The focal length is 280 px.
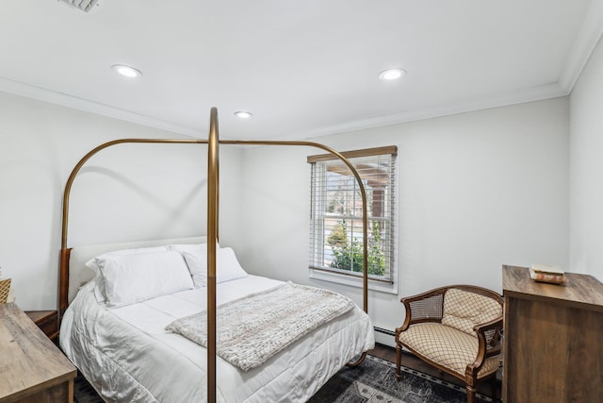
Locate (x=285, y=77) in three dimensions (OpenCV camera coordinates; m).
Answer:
(-0.13, -0.94, 2.17)

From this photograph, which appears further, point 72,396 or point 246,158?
point 246,158

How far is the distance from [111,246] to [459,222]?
3381 millimetres

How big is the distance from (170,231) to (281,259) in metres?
1.44

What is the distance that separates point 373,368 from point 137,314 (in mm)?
2075

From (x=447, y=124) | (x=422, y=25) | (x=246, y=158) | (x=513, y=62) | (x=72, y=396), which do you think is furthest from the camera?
(x=246, y=158)

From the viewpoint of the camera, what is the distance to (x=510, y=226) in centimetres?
240

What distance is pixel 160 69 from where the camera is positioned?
2035mm

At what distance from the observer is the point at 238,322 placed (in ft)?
6.45

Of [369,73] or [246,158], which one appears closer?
[369,73]

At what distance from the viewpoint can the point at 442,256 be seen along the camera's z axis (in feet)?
8.88

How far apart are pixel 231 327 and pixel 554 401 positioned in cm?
167

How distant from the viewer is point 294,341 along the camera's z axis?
179 centimetres

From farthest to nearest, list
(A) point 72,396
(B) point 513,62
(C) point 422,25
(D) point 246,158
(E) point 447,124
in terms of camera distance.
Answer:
(D) point 246,158 > (E) point 447,124 > (B) point 513,62 > (C) point 422,25 > (A) point 72,396

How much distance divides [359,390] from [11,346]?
2.23 meters

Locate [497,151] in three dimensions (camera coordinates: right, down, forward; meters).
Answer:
(1.71, -0.43, 2.46)

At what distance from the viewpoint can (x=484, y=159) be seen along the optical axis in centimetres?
252

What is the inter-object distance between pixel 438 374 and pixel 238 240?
9.61 feet

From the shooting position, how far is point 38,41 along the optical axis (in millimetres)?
1721

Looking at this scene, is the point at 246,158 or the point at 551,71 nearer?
the point at 551,71

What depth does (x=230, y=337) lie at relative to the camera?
5.75 feet

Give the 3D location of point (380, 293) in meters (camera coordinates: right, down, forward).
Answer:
(0.85, 0.99, 3.05)

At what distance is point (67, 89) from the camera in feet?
7.91
